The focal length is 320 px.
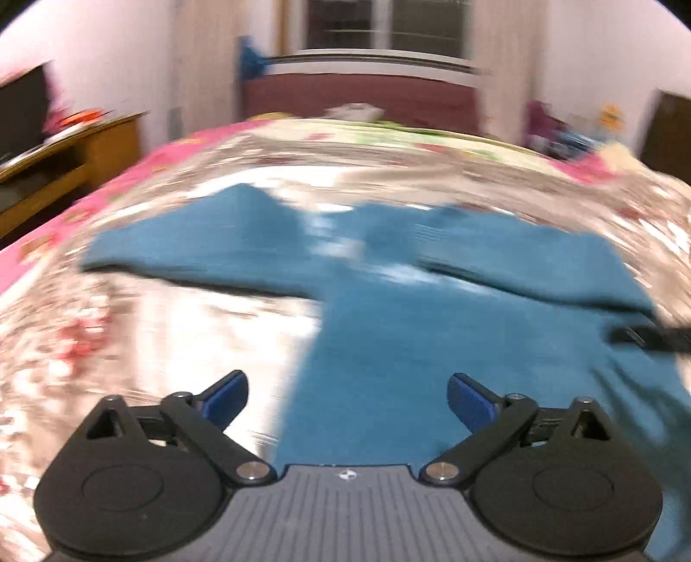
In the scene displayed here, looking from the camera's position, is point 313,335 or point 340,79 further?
point 340,79

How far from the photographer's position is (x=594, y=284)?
0.991ft

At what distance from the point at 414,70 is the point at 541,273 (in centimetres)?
202.5

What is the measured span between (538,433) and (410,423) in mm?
120

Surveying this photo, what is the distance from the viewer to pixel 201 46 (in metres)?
1.497

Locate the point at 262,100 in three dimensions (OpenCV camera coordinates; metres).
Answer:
(-0.578, -1.354, 1.836)

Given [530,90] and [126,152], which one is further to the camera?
[530,90]

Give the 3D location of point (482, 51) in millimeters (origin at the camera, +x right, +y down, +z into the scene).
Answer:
(845, -1551, 1436)

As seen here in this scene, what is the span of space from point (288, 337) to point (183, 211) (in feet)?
0.709

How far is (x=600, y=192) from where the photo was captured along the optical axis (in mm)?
721

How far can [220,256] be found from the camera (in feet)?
0.954

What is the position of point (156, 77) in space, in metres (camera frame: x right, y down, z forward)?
(-1.273, -1.485, 1.479)

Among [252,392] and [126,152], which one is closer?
[252,392]

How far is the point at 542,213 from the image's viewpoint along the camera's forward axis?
0.523 m

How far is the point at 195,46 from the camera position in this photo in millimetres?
1490

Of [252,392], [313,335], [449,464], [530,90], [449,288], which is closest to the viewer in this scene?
[449,464]

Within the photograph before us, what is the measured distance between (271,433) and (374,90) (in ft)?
6.894

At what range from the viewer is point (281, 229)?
13.11 inches

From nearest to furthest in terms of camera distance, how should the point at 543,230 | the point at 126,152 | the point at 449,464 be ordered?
the point at 449,464, the point at 543,230, the point at 126,152

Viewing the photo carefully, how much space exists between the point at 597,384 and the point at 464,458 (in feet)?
0.789

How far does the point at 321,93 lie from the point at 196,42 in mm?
989

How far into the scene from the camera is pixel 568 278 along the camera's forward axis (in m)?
0.315

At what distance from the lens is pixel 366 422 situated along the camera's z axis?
18.4 cm
